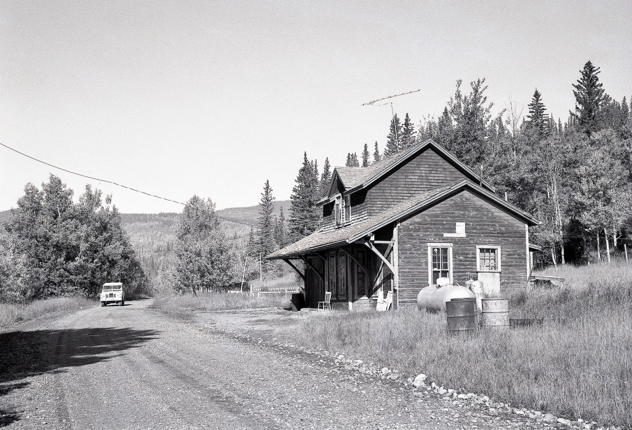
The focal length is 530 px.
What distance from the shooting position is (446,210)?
72.8 feet

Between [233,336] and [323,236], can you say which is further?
[323,236]

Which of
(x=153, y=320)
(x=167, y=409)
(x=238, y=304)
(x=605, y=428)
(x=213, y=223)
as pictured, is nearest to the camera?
(x=605, y=428)

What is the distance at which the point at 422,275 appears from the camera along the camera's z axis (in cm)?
2181

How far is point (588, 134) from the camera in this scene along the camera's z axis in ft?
252

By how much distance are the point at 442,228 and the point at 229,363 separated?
13069 mm

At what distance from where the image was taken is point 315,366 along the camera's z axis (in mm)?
11289

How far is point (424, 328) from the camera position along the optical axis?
502 inches

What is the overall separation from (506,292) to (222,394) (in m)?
13.7

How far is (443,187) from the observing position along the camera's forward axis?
2405cm

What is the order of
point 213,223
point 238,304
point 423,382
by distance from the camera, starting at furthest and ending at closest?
point 213,223, point 238,304, point 423,382

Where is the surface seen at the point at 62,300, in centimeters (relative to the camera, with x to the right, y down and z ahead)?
(-2265, 765, 4691)

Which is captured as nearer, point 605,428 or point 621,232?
point 605,428

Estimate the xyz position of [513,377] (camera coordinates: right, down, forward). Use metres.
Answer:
(3.08, 2.54, 8.17)

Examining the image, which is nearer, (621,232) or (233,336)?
(233,336)

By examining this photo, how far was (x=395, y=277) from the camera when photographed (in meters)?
21.5

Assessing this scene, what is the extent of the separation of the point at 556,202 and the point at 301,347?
1596 inches

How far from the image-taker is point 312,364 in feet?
37.9

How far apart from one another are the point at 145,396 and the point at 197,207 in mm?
66408

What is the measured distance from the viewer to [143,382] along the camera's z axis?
952 centimetres

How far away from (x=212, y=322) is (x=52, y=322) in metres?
9.17

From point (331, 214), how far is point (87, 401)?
24398mm

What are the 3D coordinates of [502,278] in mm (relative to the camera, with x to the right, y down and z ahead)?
(8097, 2770, 22750)
